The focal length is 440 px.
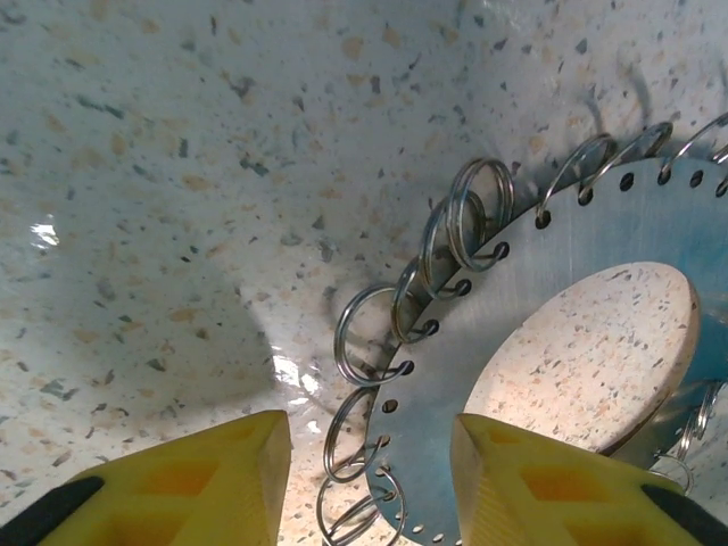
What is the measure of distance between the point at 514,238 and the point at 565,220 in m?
0.015

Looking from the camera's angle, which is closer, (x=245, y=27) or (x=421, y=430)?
(x=245, y=27)

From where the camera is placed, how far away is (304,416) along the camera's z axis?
0.348 feet

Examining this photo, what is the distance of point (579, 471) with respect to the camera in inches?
2.68

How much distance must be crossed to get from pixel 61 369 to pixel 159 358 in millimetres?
17

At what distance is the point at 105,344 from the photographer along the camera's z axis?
8.2cm

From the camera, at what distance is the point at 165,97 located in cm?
6.9

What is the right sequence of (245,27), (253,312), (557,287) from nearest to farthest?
(245,27), (253,312), (557,287)

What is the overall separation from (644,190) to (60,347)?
133 mm

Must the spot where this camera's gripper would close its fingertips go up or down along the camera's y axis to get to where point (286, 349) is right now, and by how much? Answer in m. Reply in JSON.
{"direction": "up", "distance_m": 0.017}

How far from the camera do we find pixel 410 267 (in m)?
0.098

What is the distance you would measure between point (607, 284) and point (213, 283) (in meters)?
0.104

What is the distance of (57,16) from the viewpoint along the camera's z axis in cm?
6.0

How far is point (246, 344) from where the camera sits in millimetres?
92

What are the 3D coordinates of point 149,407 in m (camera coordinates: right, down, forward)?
(-0.044, 0.028, 0.091)

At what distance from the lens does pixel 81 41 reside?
6.2cm

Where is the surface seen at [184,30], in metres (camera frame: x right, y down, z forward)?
(-0.027, -0.036, 0.066)

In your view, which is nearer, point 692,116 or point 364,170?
point 364,170

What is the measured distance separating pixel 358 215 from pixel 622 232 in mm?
73

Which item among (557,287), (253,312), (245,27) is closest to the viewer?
(245,27)

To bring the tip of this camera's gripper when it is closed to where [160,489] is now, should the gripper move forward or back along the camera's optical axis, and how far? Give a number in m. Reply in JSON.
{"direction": "back", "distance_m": 0.025}

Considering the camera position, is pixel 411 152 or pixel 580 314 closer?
pixel 411 152

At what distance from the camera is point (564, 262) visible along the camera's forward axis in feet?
0.368

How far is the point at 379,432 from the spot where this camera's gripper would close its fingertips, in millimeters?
24

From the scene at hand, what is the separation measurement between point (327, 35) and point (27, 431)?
92 millimetres

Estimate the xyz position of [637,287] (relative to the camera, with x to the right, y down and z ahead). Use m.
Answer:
(0.079, 0.004, 0.127)

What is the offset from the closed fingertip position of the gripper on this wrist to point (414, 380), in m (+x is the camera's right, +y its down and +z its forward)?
(0.012, -0.007, 0.020)
